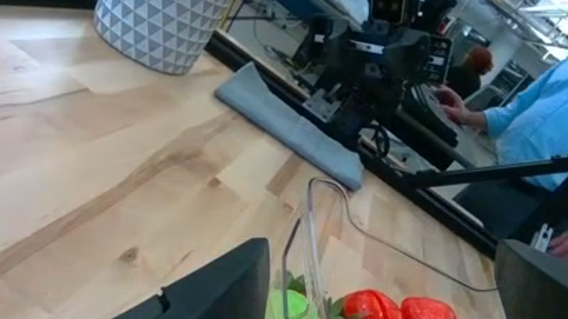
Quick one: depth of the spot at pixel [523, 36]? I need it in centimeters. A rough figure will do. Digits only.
420
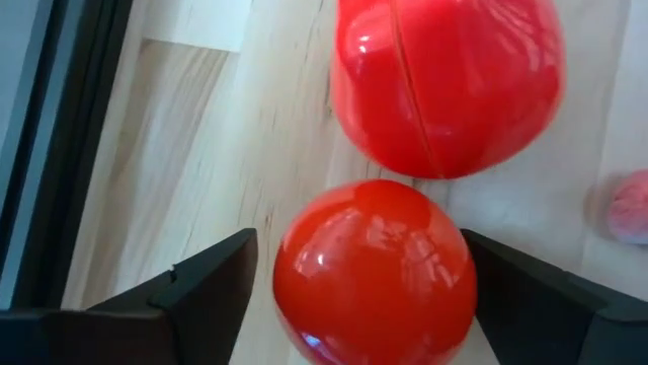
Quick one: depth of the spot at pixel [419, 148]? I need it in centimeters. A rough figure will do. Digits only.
8
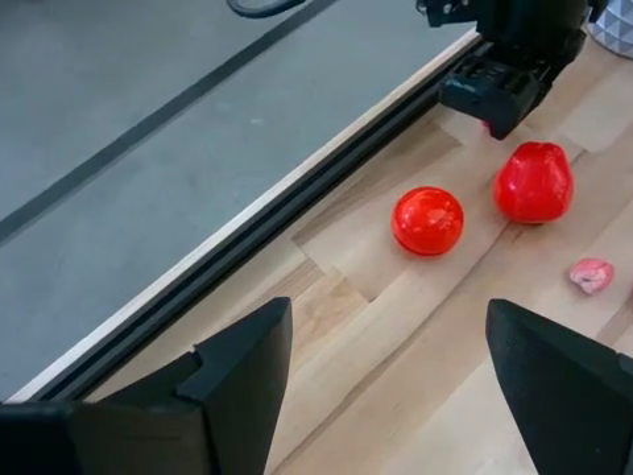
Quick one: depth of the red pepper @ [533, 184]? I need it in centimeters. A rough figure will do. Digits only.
30
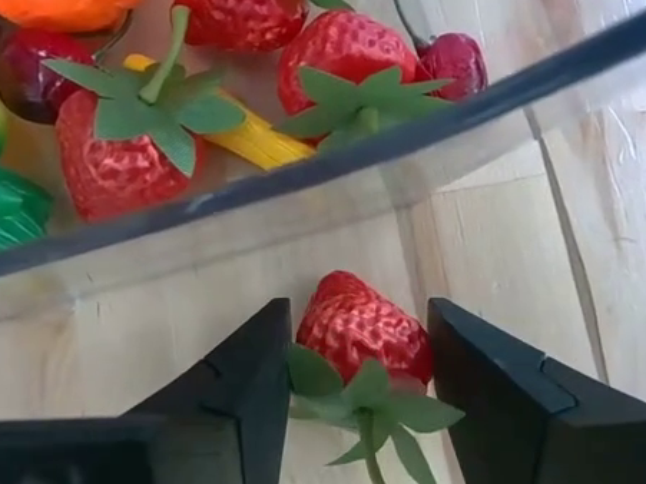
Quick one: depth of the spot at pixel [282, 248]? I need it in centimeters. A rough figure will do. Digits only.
12
